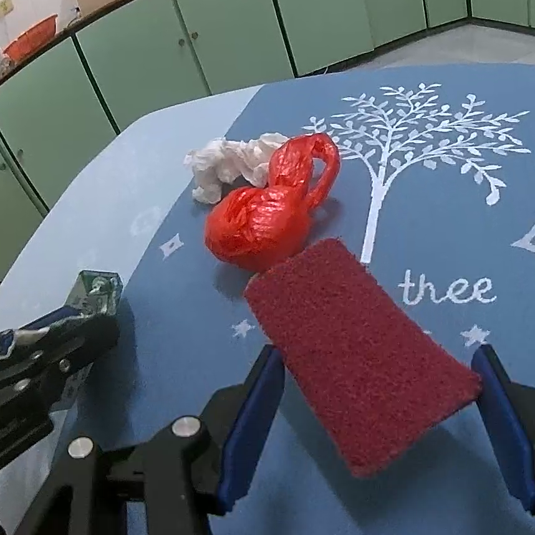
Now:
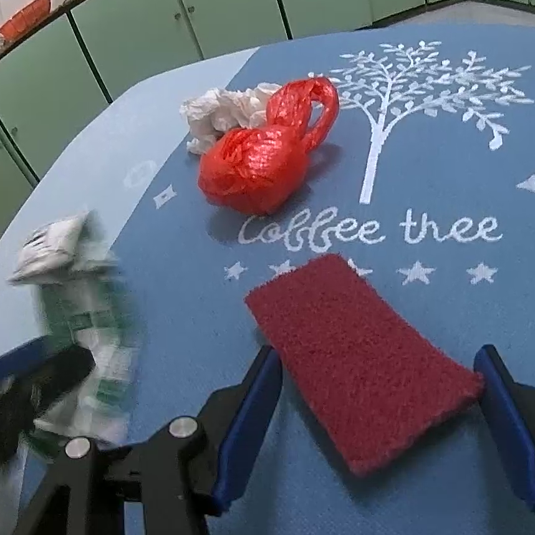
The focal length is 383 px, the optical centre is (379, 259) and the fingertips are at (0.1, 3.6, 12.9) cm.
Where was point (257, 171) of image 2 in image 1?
[262, 233]
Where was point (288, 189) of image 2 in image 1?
[291, 249]
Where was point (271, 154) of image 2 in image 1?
[275, 217]
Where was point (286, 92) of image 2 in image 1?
[288, 150]
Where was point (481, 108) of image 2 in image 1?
[479, 160]
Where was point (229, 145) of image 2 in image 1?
[234, 207]
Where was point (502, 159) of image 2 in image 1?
[498, 215]
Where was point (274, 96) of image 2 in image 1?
[277, 153]
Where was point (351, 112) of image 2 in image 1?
[352, 164]
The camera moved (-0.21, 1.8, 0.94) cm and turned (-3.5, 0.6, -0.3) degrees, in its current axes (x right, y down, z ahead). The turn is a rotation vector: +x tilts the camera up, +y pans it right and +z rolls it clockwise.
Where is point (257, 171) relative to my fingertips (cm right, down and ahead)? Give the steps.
In image 1: (262, 233)
Lens distortion: too large to triangulate
Depth ≈ 17.5 cm
Right of the camera ≈ -5.9 cm
Down from the camera ≈ -4.3 cm
From the fingertips = (right, down, depth) - fingertips = (-5.9, -4.3, 17.5) - (0.1, 3.6, 12.9) = (-6.0, -7.9, 4.6) cm
If I closed now, would that point be between the fingertips? no
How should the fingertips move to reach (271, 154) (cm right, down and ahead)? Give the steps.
In image 1: (275, 217)
Lens distortion: too large to triangulate
Depth ≈ 17.8 cm
Right of the camera ≈ -5.3 cm
Down from the camera ≈ -5.1 cm
From the fingertips = (right, down, depth) - fingertips = (-5.3, -5.1, 17.8) - (0.1, 3.6, 12.9) = (-5.4, -8.7, 4.9) cm
If I closed now, would that point be between the fingertips? no
